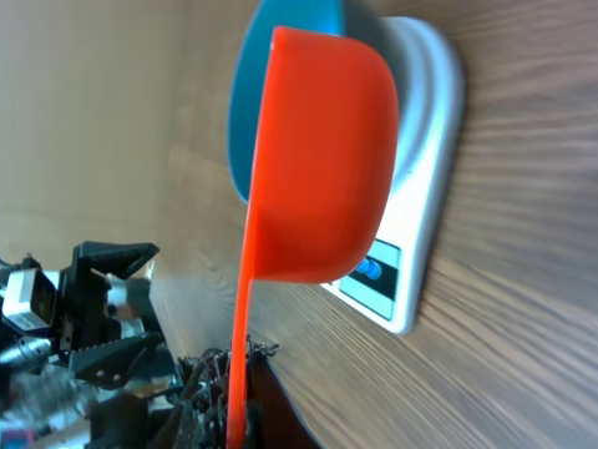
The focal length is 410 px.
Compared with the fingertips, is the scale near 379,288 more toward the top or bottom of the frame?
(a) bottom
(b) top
b
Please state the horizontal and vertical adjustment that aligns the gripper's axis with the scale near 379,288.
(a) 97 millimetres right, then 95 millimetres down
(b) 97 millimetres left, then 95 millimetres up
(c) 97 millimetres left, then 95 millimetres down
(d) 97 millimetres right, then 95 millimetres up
a
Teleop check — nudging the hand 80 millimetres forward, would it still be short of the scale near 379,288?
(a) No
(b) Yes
b
